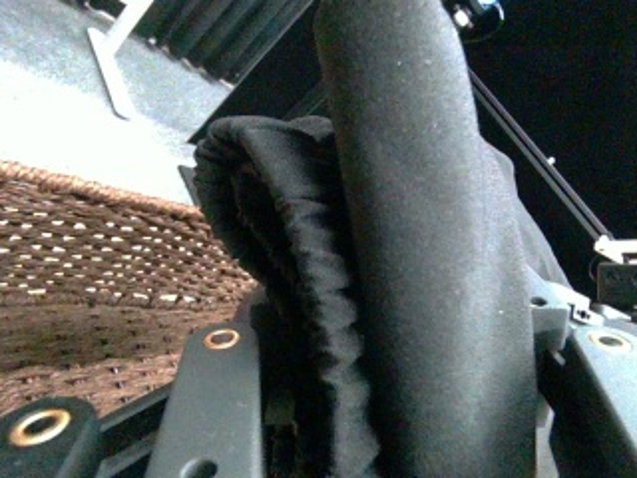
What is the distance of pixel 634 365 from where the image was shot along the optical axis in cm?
6.1

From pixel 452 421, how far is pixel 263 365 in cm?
3.4

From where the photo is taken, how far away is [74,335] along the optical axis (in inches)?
12.14

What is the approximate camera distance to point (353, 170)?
62 mm

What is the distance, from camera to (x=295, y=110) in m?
1.584

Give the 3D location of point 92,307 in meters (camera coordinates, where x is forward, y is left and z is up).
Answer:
(0.331, 0.166, -0.051)

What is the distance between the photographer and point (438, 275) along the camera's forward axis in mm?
61

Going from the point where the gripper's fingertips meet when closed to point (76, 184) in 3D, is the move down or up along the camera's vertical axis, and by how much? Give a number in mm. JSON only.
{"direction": "up", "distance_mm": 35}

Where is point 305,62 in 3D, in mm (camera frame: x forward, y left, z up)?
(1473, 41, 598)

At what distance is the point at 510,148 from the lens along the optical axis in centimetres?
124.2

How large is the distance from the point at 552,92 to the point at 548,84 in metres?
0.028

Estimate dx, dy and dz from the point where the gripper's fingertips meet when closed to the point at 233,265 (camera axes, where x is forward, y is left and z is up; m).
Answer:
(0.268, 0.090, -0.016)

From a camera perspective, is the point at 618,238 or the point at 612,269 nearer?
the point at 612,269

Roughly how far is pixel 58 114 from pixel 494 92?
4.535 ft

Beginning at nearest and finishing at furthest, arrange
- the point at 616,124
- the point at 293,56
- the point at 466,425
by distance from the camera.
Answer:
the point at 466,425 < the point at 616,124 < the point at 293,56

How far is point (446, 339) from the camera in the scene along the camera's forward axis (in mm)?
61

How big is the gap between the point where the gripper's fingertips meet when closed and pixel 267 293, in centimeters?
3.9

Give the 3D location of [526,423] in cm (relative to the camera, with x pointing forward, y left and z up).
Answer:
(6.3, -3.2, -2.8)

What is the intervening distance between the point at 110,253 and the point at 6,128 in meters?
1.255

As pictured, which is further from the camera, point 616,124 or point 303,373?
point 616,124

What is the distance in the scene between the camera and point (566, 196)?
3.726 feet

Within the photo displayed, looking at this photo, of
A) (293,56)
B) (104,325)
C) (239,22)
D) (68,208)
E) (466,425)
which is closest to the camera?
(466,425)

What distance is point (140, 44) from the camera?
2161mm

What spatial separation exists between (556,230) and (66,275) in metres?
1.203

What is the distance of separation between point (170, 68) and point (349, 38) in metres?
2.452

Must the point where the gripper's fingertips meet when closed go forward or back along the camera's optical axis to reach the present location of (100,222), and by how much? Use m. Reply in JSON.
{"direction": "forward", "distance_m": 0.151}

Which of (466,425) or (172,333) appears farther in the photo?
(172,333)
